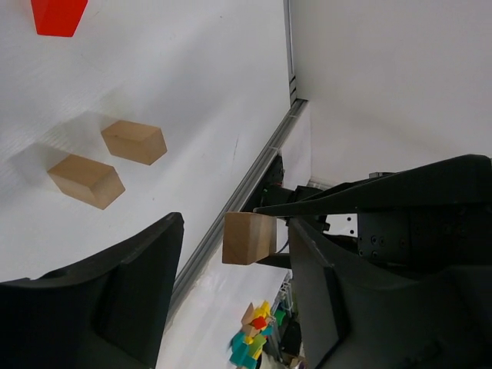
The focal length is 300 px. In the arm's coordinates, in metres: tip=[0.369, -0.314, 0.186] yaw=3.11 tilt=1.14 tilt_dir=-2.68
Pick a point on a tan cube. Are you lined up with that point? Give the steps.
Tan cube: at (89, 181)
Going straight down, the gripper lands at: (233, 220)
Error right in the image: about 0.009 m, ignoring height (the point only appears left of the landing spot because of the viewpoint)
Error up in the image: about -0.009 m, ignoring height (the point only appears above the landing spot because of the viewpoint)
Image right, in the arm's axes = (cos(yaw), sin(yaw)) = (cos(3.11), sin(3.11)) = (-1.000, 0.032)
Image up, in the arm's axes = (-sin(yaw), cos(yaw)) = (-0.032, -1.000)
Move = error right * image right + error up * image up = 0.009 * (-1.000, 0.032) + (-0.009) * (-0.032, -1.000) = (-0.009, 0.009) m
Goal = tip + move = (0.369, -0.314) + (-0.009, 0.009) = (0.360, -0.305) m
Distance to move = sqrt((-0.009)^2 + 0.009^2) = 0.013 m
Lined up (within 0.02 m)? 0.013 < 0.02, so yes
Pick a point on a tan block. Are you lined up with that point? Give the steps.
Tan block: at (250, 232)
Going straight down, the gripper lands at: (233, 220)
Error right in the image: about -0.004 m
Error up in the image: about -0.001 m
Image right, in the arm's axes = (cos(yaw), sin(yaw)) = (cos(3.11), sin(3.11)) = (-1.000, 0.032)
Image up, in the arm's axes = (-sin(yaw), cos(yaw)) = (-0.032, -1.000)
Move = error right * image right + error up * image up = -0.004 * (-1.000, 0.032) + (-0.001) * (-0.032, -1.000) = (0.004, 0.001) m
Goal = tip + move = (0.369, -0.314) + (0.004, 0.001) = (0.373, -0.313) m
Distance to move = sqrt(0.004^2 + 0.001^2) = 0.004 m
Lined up (within 0.02 m)? 0.004 < 0.02, so yes
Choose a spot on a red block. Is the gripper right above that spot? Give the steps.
Red block: at (57, 17)
Going straight down, the gripper lands at: (233, 220)
Error right in the image: about 0.032 m, ignoring height (the point only appears left of the landing spot because of the viewpoint)
Error up in the image: about 0.097 m
Image right, in the arm's axes = (cos(yaw), sin(yaw)) = (cos(3.11), sin(3.11)) = (-1.000, 0.032)
Image up, in the arm's axes = (-sin(yaw), cos(yaw)) = (-0.032, -1.000)
Move = error right * image right + error up * image up = 0.032 * (-1.000, 0.032) + 0.097 * (-0.032, -1.000) = (-0.035, -0.096) m
Goal = tip + move = (0.369, -0.314) + (-0.035, -0.096) = (0.334, -0.410) m
Distance to move = sqrt((-0.035)^2 + (-0.096)^2) = 0.102 m
Lined up (within 0.02 m)? 0.102 >= 0.02, so no
